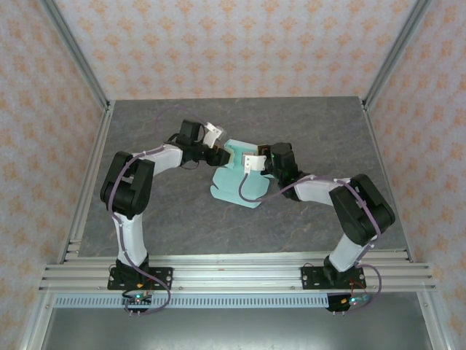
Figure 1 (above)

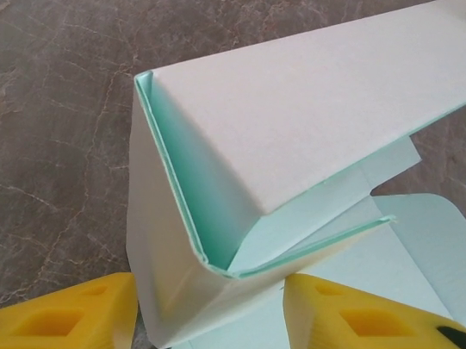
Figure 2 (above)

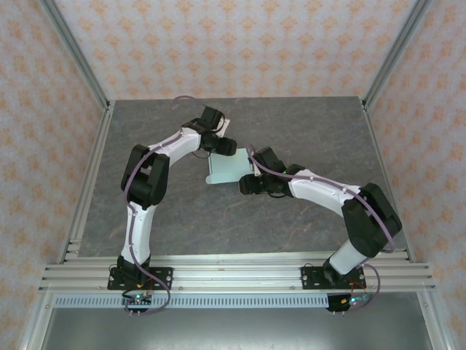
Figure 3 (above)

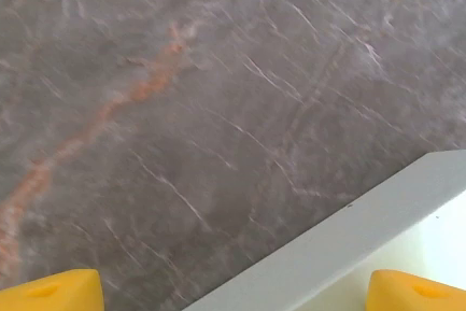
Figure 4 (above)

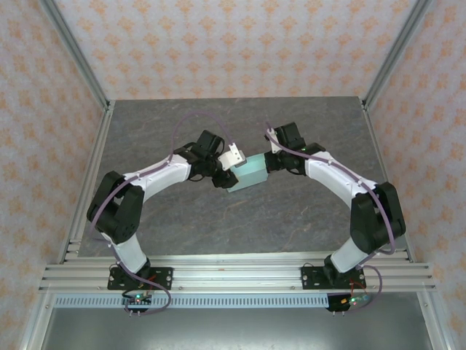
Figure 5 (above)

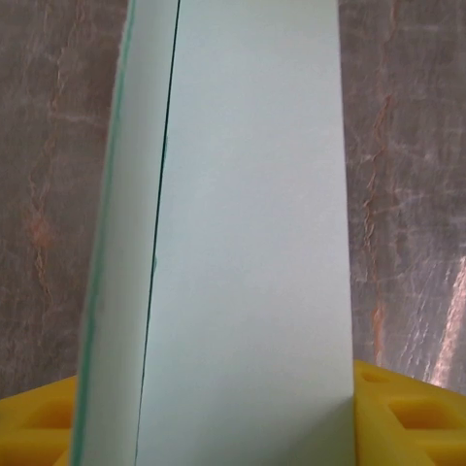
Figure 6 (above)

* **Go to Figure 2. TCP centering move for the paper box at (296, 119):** right: 2 centimetres; up: 5 centimetres
